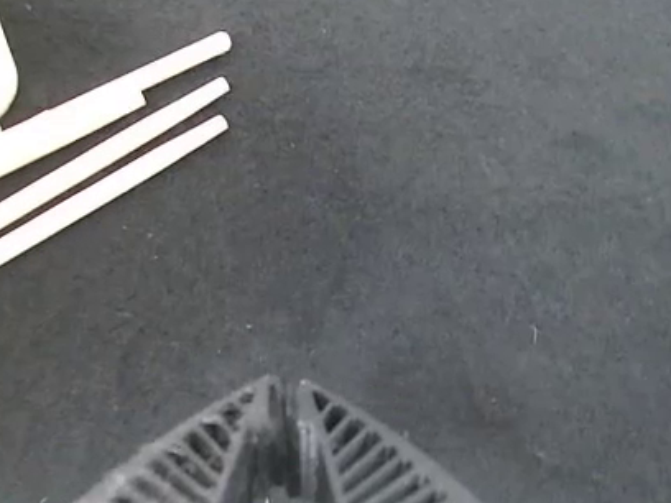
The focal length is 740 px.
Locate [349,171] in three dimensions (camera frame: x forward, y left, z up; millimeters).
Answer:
(204, -4, 22)

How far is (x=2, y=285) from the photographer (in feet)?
0.609

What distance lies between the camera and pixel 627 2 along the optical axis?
232mm

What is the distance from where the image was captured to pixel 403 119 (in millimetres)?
212

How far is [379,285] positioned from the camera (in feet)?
0.625

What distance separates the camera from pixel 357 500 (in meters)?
0.100

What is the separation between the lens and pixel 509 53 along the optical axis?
0.731 feet

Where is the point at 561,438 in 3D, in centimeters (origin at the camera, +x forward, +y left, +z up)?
(17.6, -5.4, -4.4)

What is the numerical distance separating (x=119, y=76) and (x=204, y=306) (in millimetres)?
75

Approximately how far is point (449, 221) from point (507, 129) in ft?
0.112

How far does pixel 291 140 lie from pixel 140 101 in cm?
4.3

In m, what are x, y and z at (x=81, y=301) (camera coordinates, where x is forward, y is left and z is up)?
(0.185, 0.063, -0.013)

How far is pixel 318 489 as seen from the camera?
0.116 meters

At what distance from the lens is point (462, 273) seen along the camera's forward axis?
19.3cm

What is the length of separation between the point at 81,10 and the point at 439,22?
106mm

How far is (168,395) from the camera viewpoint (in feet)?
0.578
